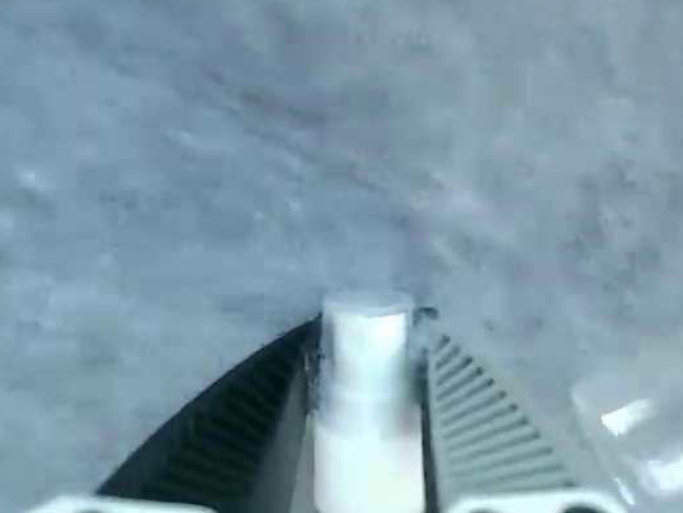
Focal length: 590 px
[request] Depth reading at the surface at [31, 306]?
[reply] 12.8cm
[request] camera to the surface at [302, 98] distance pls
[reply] 11.5cm
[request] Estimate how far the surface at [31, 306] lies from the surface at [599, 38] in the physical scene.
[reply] 12.7cm
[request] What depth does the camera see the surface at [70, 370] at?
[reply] 13.1cm
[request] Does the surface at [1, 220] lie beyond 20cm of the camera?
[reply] nope
